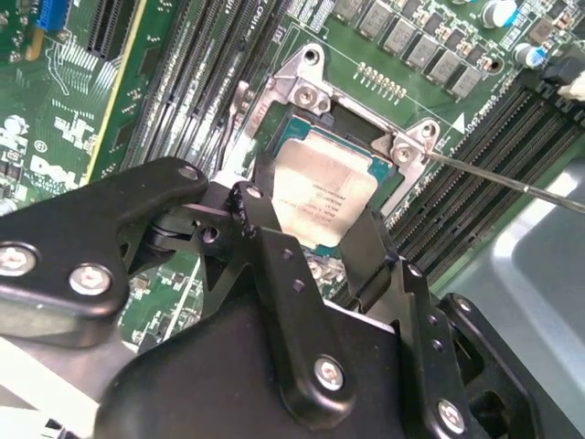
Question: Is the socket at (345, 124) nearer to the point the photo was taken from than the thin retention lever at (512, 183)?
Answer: No.

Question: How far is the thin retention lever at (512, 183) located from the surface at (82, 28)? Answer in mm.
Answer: 157 millimeters.

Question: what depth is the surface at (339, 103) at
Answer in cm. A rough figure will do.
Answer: 14 centimeters.

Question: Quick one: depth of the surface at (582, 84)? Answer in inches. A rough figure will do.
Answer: 5 inches.

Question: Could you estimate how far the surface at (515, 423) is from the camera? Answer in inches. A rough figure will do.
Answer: 3 inches.

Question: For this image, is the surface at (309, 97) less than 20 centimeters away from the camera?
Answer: Yes.

